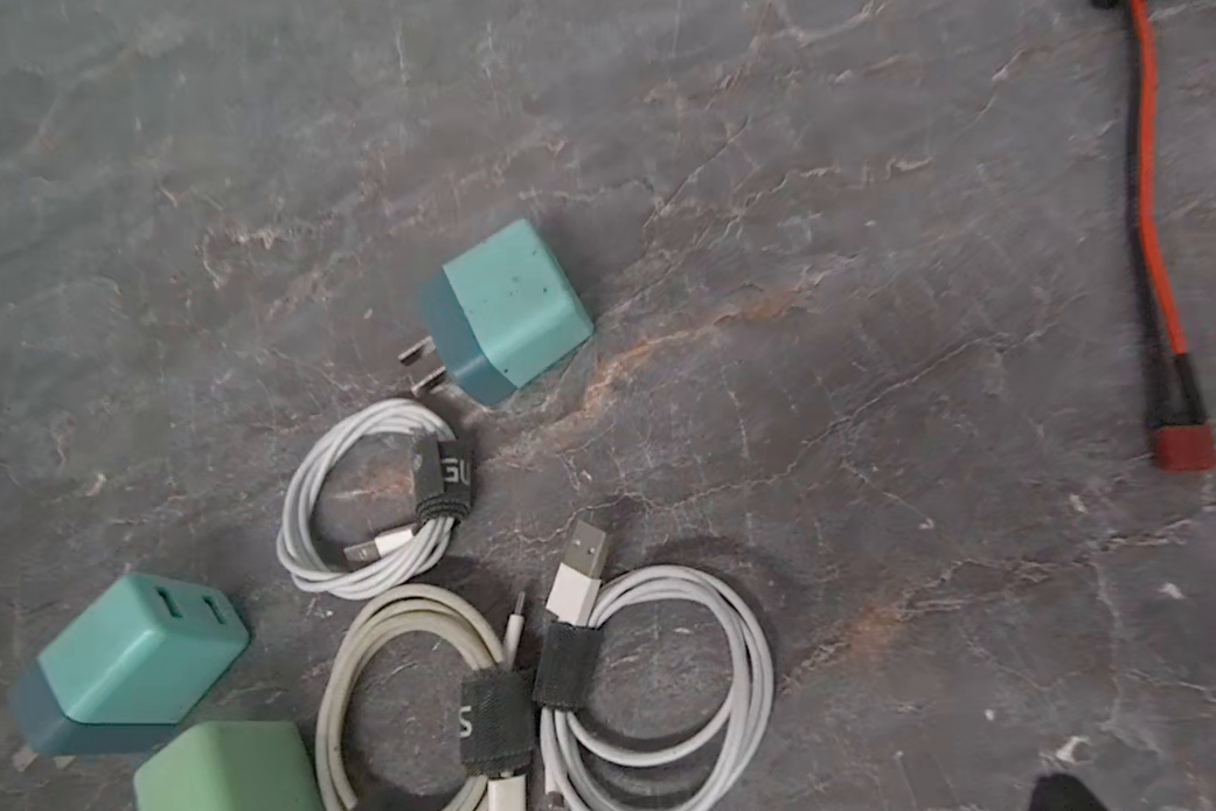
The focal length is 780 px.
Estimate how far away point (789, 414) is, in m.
0.25
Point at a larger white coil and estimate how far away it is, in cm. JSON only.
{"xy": [661, 700], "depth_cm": 22.7}
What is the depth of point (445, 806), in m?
0.23
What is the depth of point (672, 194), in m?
0.28
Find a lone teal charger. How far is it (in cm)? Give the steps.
Position in the image: (507, 313)
Edge pixels: (437, 356), (564, 276)
Size in the image = √((564 − 437)² + (356 − 276)²) = 150 px
Actual size ≈ 4.7 cm
Distance = focal length × actual size / size in the image = 780 × 4.7 / 150 = 24.4 cm
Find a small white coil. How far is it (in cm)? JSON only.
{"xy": [365, 498], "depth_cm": 27.1}
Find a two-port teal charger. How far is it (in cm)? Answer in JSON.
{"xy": [133, 664], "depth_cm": 22.7}
